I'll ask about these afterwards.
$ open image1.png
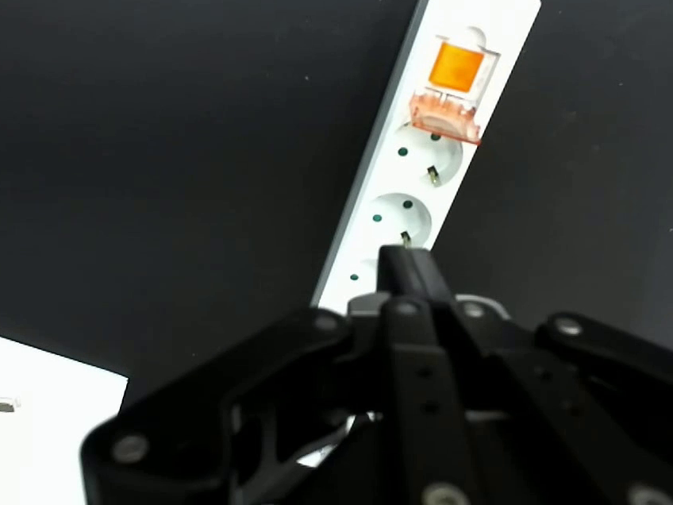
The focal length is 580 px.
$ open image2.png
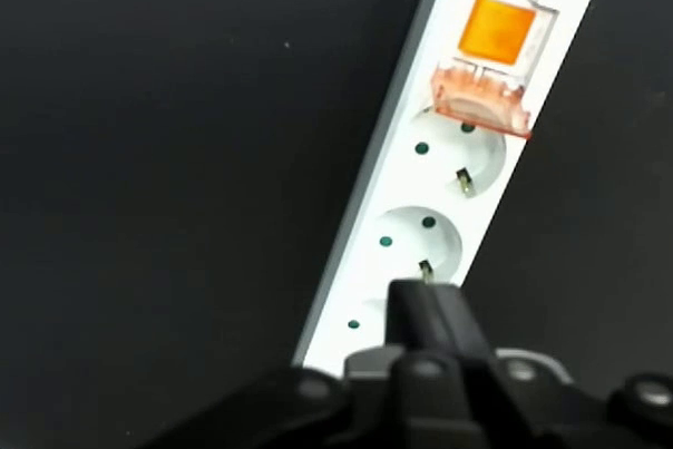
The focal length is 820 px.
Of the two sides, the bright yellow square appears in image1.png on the right.
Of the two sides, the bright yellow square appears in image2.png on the right.
